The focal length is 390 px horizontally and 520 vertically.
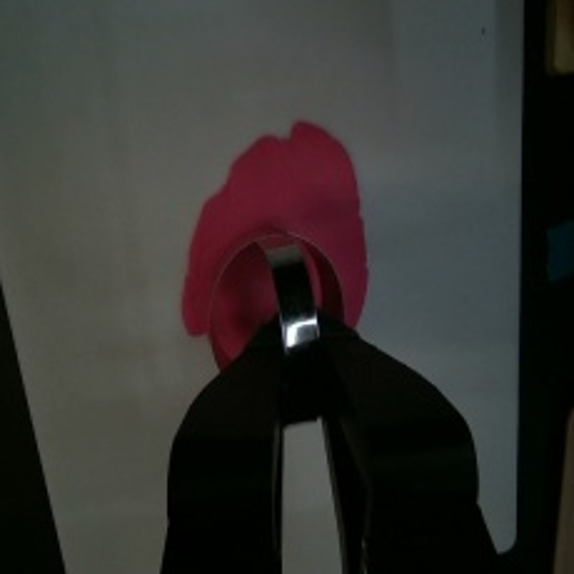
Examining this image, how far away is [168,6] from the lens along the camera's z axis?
20.0cm

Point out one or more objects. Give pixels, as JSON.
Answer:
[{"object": "dough", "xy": [263, 228]}]

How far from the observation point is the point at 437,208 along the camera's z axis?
239 mm

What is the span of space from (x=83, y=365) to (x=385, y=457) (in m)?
0.197

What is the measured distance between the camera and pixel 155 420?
8.98 inches

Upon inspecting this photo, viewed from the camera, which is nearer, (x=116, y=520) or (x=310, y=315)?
(x=310, y=315)

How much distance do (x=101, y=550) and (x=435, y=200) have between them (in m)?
0.259

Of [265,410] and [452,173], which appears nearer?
[265,410]

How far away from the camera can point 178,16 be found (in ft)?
0.660

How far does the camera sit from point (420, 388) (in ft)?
0.285

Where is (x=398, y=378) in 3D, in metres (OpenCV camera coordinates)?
(0.026, 0.016, 0.091)

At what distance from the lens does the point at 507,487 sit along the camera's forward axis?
276 mm

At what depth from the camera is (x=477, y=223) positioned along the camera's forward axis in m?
0.244

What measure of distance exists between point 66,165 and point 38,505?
15.0cm

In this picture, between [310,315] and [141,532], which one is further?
[141,532]

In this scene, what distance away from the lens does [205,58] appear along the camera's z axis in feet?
0.677

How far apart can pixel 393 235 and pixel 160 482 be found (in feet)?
0.591

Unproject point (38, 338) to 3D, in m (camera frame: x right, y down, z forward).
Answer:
(-0.138, 0.021, 0.211)
